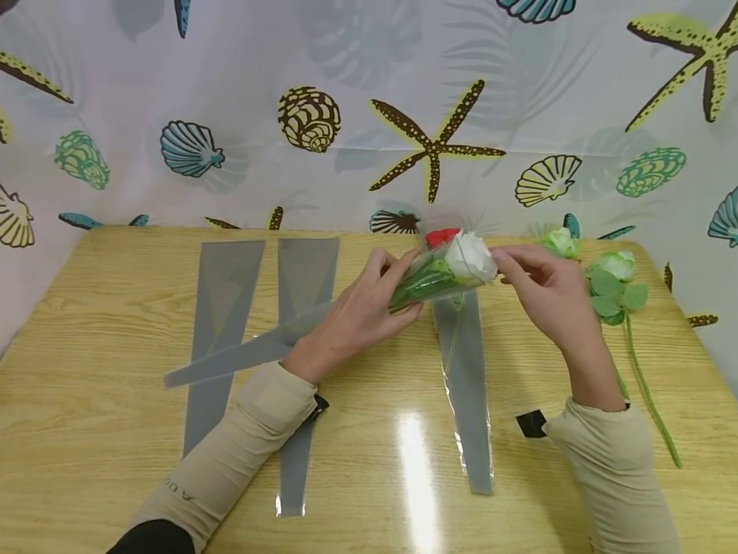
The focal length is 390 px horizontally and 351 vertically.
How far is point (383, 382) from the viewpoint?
0.520 metres

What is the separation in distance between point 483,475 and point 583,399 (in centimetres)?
16.8

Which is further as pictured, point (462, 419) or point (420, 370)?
point (420, 370)

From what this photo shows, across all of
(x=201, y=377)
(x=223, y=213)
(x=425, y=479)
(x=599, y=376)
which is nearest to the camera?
(x=599, y=376)

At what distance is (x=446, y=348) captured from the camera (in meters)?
0.539

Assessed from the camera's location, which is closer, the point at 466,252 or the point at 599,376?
the point at 599,376

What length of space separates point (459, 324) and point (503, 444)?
0.577 ft

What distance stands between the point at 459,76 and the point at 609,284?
41.7 centimetres

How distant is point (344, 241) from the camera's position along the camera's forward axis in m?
0.696

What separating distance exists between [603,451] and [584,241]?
0.474m

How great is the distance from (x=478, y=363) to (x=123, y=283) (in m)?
0.548

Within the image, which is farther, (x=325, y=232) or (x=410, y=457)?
(x=325, y=232)

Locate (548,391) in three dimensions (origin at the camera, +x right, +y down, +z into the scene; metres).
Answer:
(0.241, 0.171, 0.516)

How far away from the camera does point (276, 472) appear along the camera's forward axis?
17.54 inches

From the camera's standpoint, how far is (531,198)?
627 millimetres

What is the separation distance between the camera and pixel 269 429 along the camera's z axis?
0.394 m

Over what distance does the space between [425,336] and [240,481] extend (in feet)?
1.002

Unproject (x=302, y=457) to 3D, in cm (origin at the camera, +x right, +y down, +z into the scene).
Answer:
(-7.9, 23.7, 46.0)

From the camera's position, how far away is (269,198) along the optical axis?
0.637 meters

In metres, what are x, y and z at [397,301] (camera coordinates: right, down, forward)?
(0.036, 0.035, 0.488)

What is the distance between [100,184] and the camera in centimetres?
59.3

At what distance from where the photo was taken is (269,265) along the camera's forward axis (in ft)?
2.110

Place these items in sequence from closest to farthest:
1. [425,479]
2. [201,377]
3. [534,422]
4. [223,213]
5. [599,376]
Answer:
[599,376] → [534,422] → [425,479] → [201,377] → [223,213]
